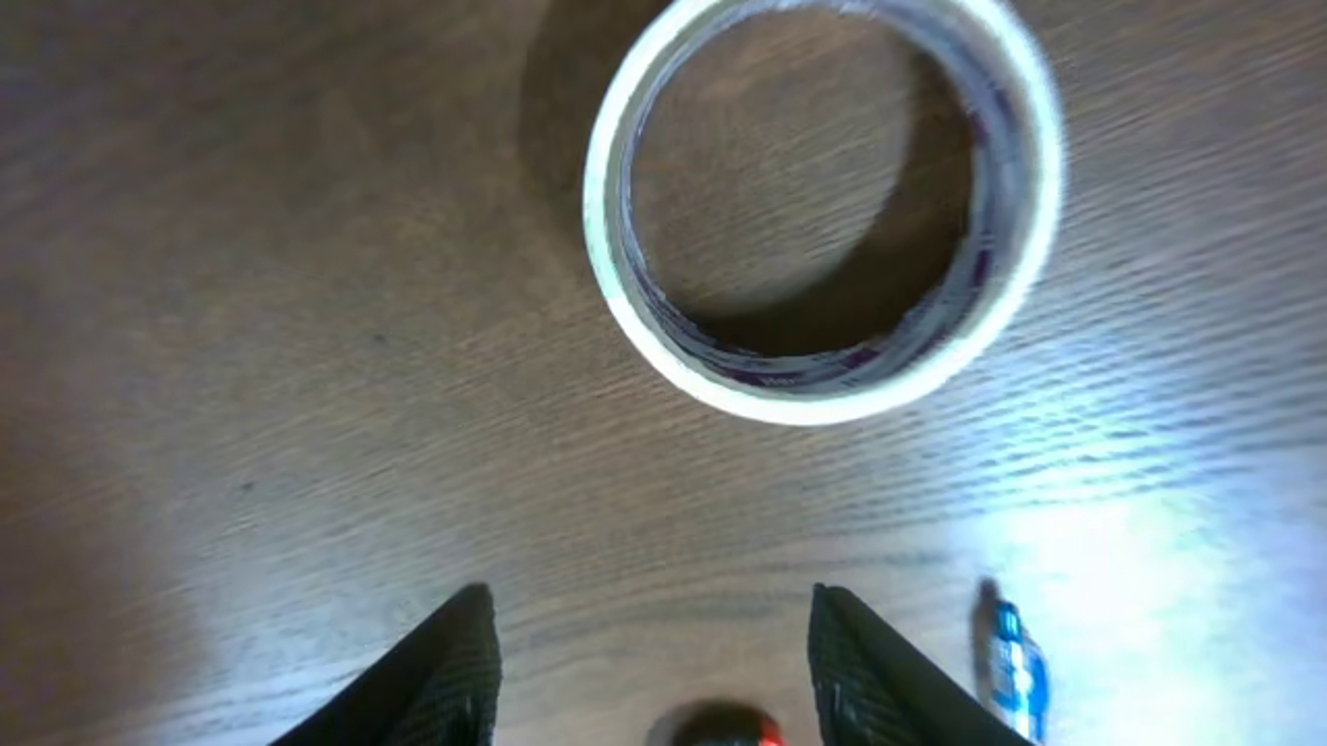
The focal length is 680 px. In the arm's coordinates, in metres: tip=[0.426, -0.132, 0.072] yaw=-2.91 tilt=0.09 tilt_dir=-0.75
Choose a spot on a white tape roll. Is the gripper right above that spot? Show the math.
White tape roll: at (824, 208)
Going straight down, the gripper lands at: (674, 396)
Offset right in the picture: about 0.034 m
Offset up in the picture: about 0.047 m
Picture right, in the arm's axes = (cos(yaw), sin(yaw)) = (cos(-2.91), sin(-2.91)) = (-0.973, -0.230)
Picture up, in the arm's axes = (-sin(yaw), cos(yaw)) = (0.230, -0.973)
Move = offset right * picture right + offset up * picture up = 0.034 * (-0.973, -0.230) + 0.047 * (0.230, -0.973) = (-0.022, -0.054) m
New position = tip + move = (0.426, -0.132) + (-0.022, -0.054) = (0.404, -0.186) m
Distance to move = sqrt((-0.022)^2 + (-0.054)^2) = 0.058 m
Lined up (within 0.02 m)? 0.058 >= 0.02, so no
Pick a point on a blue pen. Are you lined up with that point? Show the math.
Blue pen: at (1012, 664)
Going straight down, the gripper lands at: (674, 396)
Offset right in the picture: about 0.097 m
Offset up in the picture: about -0.077 m
Picture right, in the arm's axes = (cos(yaw), sin(yaw)) = (cos(-2.91), sin(-2.91)) = (-0.973, -0.230)
Picture up, in the arm's axes = (-sin(yaw), cos(yaw)) = (0.230, -0.973)
Move = offset right * picture right + offset up * picture up = 0.097 * (-0.973, -0.230) + (-0.077) * (0.230, -0.973) = (-0.112, 0.053) m
New position = tip + move = (0.426, -0.132) + (-0.112, 0.053) = (0.314, -0.079) m
Distance to move = sqrt((-0.112)^2 + 0.053^2) = 0.124 m
Lined up (within 0.02 m)? 0.124 >= 0.02, so no
